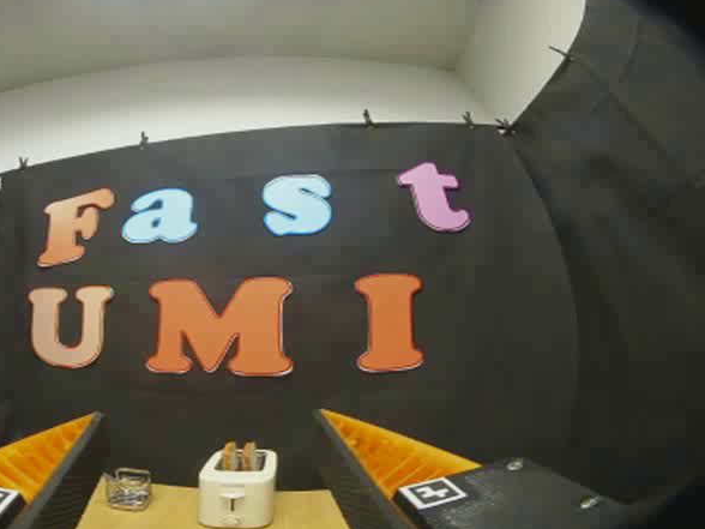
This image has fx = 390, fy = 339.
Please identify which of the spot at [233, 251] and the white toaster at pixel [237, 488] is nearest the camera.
The white toaster at pixel [237, 488].
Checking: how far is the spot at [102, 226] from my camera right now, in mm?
Around 1050 mm.
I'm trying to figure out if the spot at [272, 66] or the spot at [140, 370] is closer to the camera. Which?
The spot at [140, 370].
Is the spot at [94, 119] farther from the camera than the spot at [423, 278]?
Yes.
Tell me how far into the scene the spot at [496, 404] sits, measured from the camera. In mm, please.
Around 958 mm.
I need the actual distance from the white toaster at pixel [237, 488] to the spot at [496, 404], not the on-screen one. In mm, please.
Around 702 mm.
